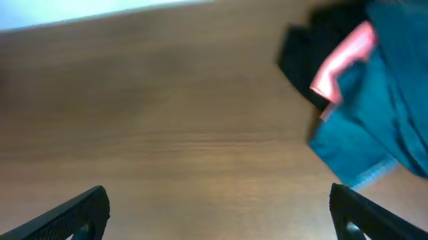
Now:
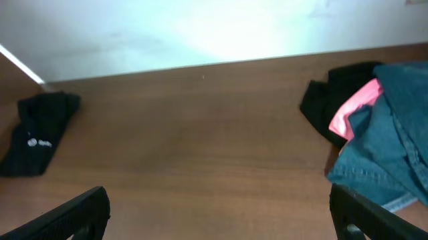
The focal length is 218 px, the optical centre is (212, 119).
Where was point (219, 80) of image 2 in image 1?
[175, 29]
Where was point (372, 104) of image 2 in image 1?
[363, 57]
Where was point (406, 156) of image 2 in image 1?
[394, 117]
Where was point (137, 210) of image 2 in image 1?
hidden
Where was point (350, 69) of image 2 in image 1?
[335, 8]
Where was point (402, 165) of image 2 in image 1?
[388, 127]
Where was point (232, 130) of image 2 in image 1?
[198, 96]
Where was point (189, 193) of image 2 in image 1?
[157, 180]
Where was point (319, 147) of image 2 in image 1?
[300, 111]
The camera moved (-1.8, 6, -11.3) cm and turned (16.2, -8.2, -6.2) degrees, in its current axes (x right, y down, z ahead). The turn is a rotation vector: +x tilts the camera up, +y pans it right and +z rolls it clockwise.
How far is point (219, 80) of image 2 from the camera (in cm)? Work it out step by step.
In image 1: (175, 29)
Lens distortion: small
Without the rotation = (175, 29) rotated by (-16.2, 8.2, 6.2) degrees = (214, 94)
Shift in y = 94 - 80 = 14 px
Pixels from centre = 94 - 119 = -25 px
Depth = (focal length × move down - pixels from centre × move ahead) / shift = (218 × 6 - (-25) × (-11.3)) / 14 = (1308 - 282.5) / 14 = 1025.5 / 14 = 73.2 cm
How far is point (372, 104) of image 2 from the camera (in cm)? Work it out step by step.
In image 1: (363, 57)
Lens distortion: small
Without the rotation = (363, 57) rotated by (-16.2, 8.2, 6.2) degrees = (412, 136)
Shift in x = 412 - 372 = 40 px
Pixels from centre = 412 - 212 = 200 px
Depth = (focal length × move right - pixels from centre × move ahead) / shift = (218 × (-1.8) - 200 × (-11.3)) / 40 = (-392.4 - (-2260)) / 40 = 1867.6 / 40 = 46.7 cm
